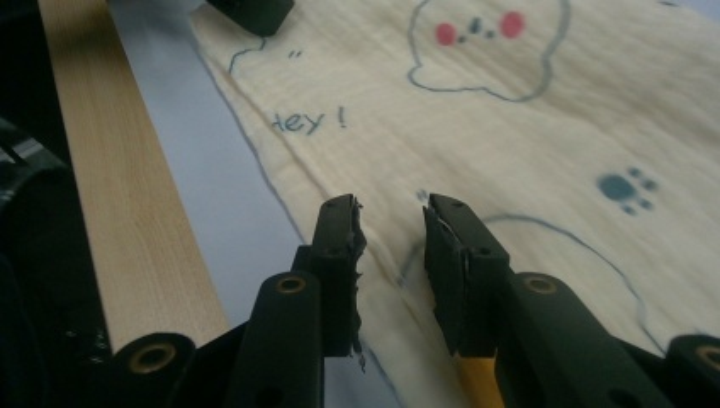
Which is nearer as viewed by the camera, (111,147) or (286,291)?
(286,291)

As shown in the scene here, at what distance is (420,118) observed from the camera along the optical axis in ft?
0.41

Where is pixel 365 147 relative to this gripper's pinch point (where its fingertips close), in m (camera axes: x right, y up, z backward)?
(-0.007, 0.025, -0.007)

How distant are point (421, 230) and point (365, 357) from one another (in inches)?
1.37

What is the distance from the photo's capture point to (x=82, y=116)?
7.00 inches

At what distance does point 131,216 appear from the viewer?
14.9 centimetres

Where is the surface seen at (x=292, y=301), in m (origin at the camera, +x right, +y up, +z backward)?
(-0.011, -0.017, -0.063)

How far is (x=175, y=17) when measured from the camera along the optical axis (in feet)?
0.64

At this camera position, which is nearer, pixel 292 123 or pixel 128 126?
pixel 292 123

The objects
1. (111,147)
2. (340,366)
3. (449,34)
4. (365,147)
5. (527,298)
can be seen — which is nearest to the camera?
(527,298)

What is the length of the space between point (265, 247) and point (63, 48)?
0.19 m

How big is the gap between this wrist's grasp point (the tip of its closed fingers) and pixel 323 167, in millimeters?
28

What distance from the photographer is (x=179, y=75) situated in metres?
0.18

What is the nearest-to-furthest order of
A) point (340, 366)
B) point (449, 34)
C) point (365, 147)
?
1. point (340, 366)
2. point (365, 147)
3. point (449, 34)

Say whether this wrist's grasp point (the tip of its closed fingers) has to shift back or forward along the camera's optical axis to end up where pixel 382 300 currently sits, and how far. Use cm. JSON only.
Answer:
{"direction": "back", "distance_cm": 2.0}

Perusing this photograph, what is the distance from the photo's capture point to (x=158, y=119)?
166 mm

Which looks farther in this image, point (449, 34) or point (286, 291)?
point (449, 34)

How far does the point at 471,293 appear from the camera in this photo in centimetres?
6.9

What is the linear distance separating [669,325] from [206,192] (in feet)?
0.45

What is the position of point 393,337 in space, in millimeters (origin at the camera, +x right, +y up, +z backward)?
(8, -32, -88)

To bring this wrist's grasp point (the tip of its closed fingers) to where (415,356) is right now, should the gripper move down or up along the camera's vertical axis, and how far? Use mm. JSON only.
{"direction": "down", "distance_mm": 29}

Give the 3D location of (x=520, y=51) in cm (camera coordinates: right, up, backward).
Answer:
(5.8, 5.4, -13.2)

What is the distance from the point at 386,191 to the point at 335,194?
0.66 inches

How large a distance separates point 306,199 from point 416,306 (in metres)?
0.05

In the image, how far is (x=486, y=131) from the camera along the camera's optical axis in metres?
0.12

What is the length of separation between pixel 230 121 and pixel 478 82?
0.311 feet

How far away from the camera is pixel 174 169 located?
0.502ft
